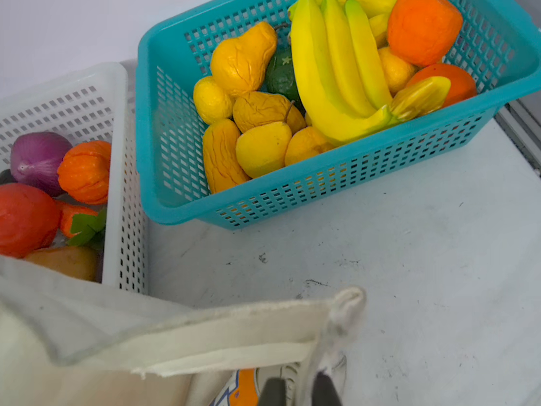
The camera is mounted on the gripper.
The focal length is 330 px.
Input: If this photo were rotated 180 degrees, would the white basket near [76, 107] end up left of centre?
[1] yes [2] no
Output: [2] no
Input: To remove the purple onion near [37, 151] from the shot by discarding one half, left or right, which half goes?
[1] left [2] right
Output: [1] left
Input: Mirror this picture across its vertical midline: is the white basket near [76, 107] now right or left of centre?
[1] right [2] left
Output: [1] right
